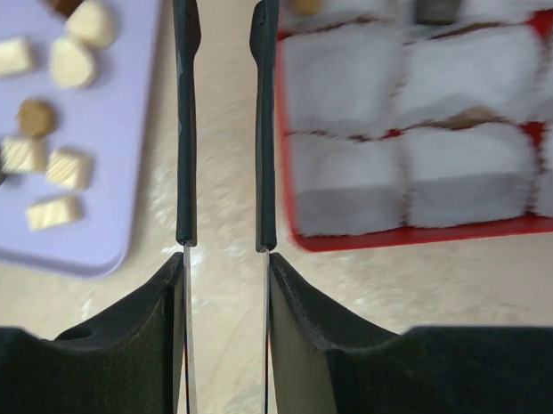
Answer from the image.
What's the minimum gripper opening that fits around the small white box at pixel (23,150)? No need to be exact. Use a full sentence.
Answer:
The real width of the small white box at pixel (23,150) is roughly 3 centimetres.
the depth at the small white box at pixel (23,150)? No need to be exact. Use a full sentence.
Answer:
Seen from the camera, the small white box at pixel (23,150) lies at a depth of 28 centimetres.
